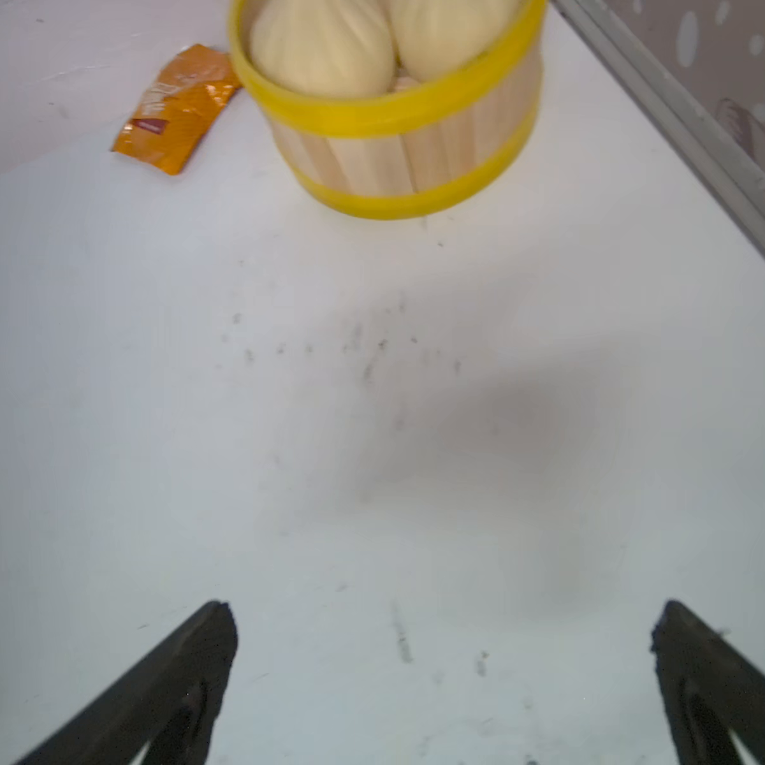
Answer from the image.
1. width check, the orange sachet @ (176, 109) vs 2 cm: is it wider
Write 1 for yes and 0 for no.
1
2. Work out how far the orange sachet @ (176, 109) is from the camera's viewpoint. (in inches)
11.2 in
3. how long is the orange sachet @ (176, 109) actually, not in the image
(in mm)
98 mm
